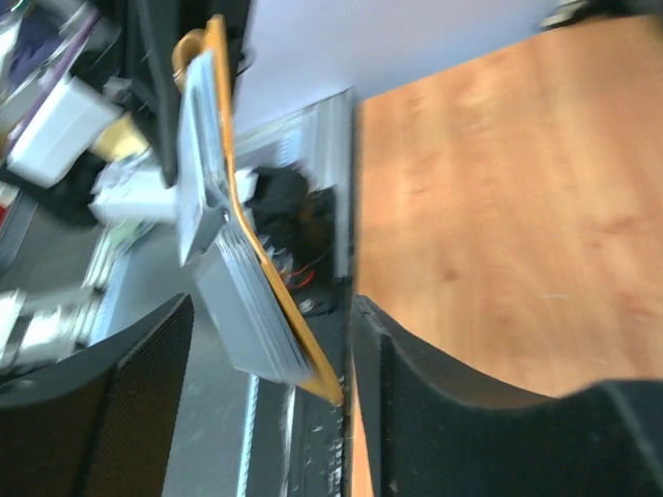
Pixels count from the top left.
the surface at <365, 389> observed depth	12.1 centimeters
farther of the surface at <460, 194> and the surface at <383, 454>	The surface at <460, 194>
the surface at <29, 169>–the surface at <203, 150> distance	39.1 centimeters
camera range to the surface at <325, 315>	56.6 centimeters
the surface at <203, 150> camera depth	17.1 centimeters
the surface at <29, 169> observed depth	44.6 centimeters
